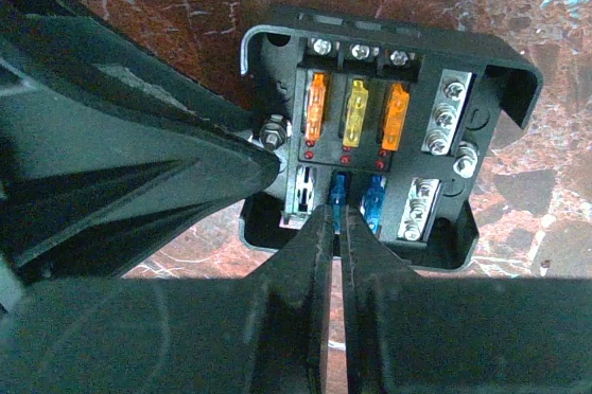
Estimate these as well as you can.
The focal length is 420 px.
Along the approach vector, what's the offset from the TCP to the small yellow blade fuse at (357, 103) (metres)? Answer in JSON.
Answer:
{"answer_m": 0.012}
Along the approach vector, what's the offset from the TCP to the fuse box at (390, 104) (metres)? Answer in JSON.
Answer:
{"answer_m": 0.013}
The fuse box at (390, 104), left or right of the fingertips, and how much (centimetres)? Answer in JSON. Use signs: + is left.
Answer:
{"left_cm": -2.1}
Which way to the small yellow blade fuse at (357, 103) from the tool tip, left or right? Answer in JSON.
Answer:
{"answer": "right"}
